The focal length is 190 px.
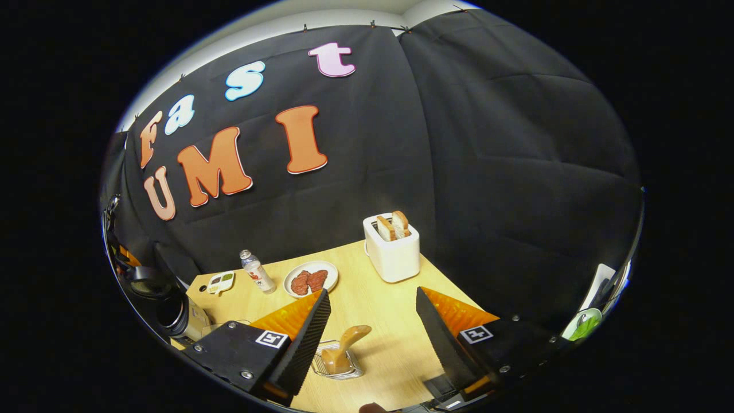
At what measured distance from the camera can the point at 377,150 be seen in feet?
2.616

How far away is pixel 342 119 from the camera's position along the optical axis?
2.307 ft

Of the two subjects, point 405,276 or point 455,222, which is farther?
point 455,222

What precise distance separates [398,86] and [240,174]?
0.874m

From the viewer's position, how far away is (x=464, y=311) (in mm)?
90

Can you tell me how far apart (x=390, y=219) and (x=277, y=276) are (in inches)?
20.83

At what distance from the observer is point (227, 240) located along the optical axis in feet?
2.327

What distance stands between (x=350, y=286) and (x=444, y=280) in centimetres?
29.3

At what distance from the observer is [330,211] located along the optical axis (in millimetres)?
828

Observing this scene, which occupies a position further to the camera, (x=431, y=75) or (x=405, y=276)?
(x=431, y=75)

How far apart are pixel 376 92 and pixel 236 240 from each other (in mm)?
1047

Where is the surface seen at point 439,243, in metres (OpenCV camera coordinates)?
(0.392, 0.207, 0.946)

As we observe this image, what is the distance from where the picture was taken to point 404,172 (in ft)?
2.840

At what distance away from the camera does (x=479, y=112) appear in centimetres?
51.1

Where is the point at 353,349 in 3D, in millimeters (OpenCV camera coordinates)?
(-33, 365, 309)

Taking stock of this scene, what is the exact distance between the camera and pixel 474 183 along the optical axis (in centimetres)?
66.0

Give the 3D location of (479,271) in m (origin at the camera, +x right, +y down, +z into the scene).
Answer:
(0.520, 0.323, 0.710)

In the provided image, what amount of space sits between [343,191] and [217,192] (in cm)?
60.0

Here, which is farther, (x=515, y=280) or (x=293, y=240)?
(x=293, y=240)

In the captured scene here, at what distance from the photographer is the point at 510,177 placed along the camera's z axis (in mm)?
500

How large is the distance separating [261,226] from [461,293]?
83.4 cm
